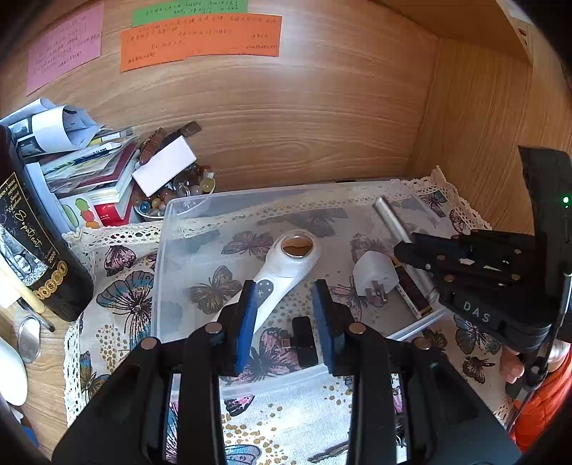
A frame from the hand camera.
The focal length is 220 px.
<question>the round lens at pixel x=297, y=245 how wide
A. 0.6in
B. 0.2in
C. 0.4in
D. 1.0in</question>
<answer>D. 1.0in</answer>
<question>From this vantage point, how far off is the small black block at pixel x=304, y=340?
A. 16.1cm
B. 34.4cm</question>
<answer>A. 16.1cm</answer>
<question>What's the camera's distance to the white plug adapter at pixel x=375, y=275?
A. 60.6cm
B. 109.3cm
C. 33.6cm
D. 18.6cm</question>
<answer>D. 18.6cm</answer>
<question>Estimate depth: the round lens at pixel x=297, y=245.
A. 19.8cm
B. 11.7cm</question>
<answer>A. 19.8cm</answer>
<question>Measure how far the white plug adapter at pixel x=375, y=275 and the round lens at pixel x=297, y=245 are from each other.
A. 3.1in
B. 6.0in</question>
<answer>A. 3.1in</answer>
